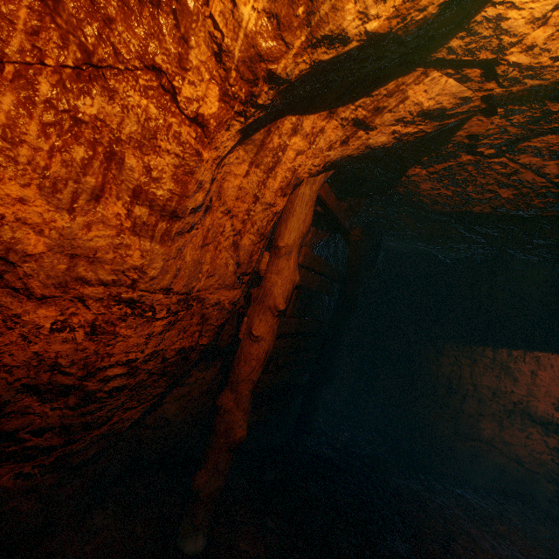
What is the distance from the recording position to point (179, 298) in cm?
246

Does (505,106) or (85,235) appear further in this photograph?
(505,106)

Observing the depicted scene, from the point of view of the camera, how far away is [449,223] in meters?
4.44

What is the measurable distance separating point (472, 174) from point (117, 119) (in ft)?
10.7

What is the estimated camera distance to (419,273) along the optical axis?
6.92m

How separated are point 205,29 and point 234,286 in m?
1.98

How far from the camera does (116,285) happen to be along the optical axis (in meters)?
2.01

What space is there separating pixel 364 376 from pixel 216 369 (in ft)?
15.4

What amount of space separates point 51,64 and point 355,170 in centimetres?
322

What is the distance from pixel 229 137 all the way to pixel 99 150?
83 cm

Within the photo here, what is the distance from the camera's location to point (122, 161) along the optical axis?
1772 mm

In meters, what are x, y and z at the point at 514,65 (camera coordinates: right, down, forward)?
(1.40, -1.28, 1.67)

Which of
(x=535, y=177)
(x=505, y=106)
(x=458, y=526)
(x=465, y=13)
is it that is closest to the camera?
(x=465, y=13)

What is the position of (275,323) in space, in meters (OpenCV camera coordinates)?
(-0.04, 0.45, 2.84)

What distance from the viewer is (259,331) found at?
2.76 metres

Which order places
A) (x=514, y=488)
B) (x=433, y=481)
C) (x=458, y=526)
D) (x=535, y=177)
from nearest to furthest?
1. (x=535, y=177)
2. (x=458, y=526)
3. (x=433, y=481)
4. (x=514, y=488)

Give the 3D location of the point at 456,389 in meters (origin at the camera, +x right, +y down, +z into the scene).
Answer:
(3.88, 2.40, 6.12)

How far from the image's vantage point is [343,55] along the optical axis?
65.7 inches

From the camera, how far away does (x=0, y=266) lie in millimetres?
1572

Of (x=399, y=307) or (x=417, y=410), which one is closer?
(x=417, y=410)

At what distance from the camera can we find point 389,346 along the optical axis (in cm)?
705

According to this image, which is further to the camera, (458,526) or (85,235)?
(458,526)

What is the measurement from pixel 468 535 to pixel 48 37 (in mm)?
6863
